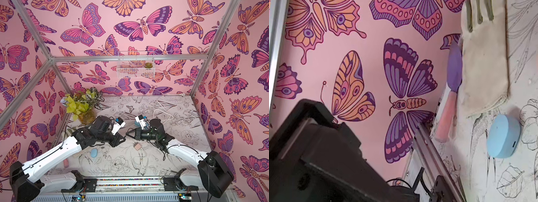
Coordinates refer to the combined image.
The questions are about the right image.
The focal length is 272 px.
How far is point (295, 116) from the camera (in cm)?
15.1
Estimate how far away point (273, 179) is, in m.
0.129
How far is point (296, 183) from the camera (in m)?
0.133
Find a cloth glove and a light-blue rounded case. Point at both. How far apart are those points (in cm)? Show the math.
Cloth glove: at (485, 61), depth ≈ 47.3 cm
Light-blue rounded case: at (503, 135), depth ≈ 36.5 cm
Gap in the image plane ≈ 10.8 cm
Depth gap = 47.3 - 36.5 = 10.8 cm
Total distance = √(gap in the image plane² + depth gap²) = √(10.8² + 10.8²) = 15.3 cm
